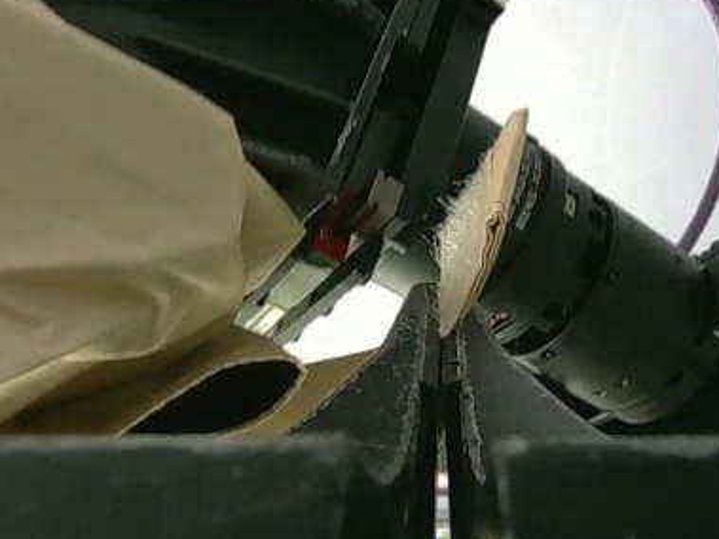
The camera's distance to the point at column 29, row 148 comes out to 10 cm.
The camera sees the point at column 243, row 359 at a depth of 13 cm.
The direct distance between the point at column 613, row 426 and the point at column 693, row 181 works out to 41 cm.
Measured from the camera, the farther of the point at column 613, row 426 and the point at column 71, row 185 is the point at column 613, row 426.
